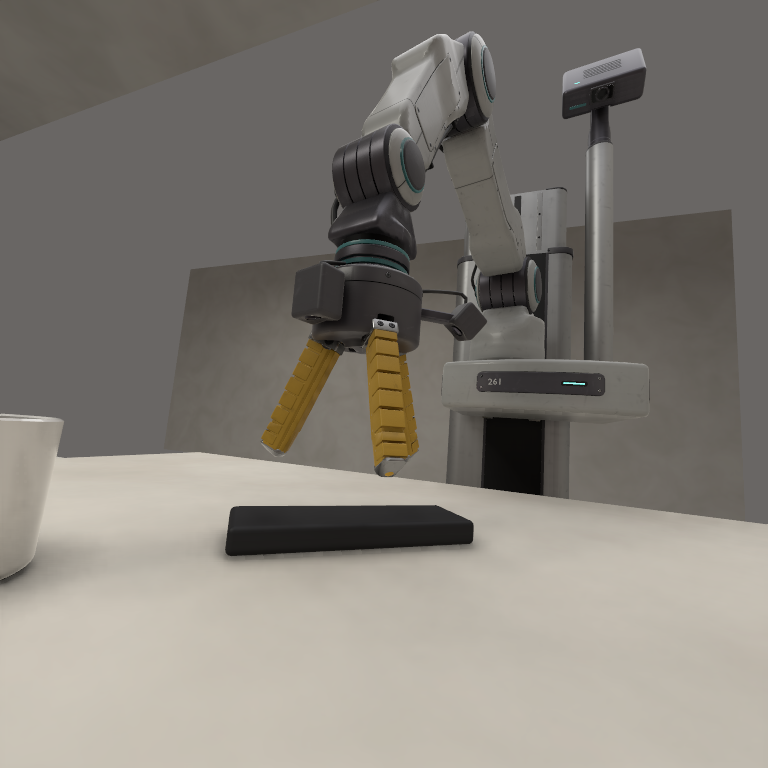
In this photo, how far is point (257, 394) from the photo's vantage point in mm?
4946

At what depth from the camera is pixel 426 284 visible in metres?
4.32

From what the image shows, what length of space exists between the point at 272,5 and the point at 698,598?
114.59 inches

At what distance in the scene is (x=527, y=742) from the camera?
101 mm

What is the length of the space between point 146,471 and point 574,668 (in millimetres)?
541

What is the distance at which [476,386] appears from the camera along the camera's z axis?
1.925 ft

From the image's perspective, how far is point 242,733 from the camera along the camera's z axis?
0.10 m

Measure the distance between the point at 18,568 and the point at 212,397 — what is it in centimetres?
555.1

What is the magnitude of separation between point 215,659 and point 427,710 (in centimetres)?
7.4

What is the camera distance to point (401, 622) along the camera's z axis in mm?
159

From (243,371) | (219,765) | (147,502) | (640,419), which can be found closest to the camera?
(219,765)

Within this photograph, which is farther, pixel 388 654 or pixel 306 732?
pixel 388 654

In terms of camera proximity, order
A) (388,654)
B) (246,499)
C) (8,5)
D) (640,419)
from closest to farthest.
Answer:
(388,654) → (246,499) → (8,5) → (640,419)

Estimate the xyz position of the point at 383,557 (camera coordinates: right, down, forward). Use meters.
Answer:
(0.000, 0.115, 0.237)

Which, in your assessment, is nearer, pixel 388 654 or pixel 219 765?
pixel 219 765

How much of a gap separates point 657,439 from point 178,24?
4.71 meters

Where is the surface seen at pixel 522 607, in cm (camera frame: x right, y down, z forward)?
(7.0, 11.4, 18.2)

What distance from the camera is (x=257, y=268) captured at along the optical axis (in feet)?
17.28

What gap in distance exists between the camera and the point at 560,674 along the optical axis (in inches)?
5.19

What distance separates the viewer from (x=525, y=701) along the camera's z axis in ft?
0.38

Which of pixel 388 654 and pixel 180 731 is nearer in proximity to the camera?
pixel 180 731

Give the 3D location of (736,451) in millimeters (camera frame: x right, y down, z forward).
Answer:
(3054, 585, 3105)

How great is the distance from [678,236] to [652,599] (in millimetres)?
4529
